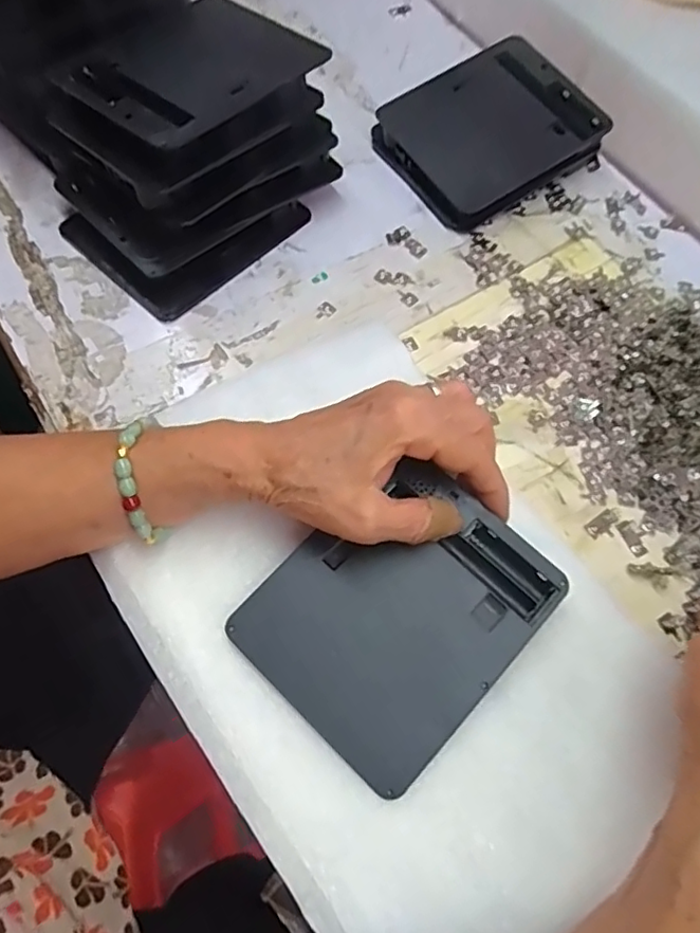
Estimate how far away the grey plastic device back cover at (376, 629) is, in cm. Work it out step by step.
Opposite edges: (300, 716), (500, 518)
Physical size ≈ 13.7 cm
Size in the image = sqrt((500 - 300)^2 + (716 - 518)^2) = 281 px
Focal length ≈ 620 px
Distance from the camera = focal length * physical size / size in the image = 620 * 13.7 / 281 = 30.2 cm
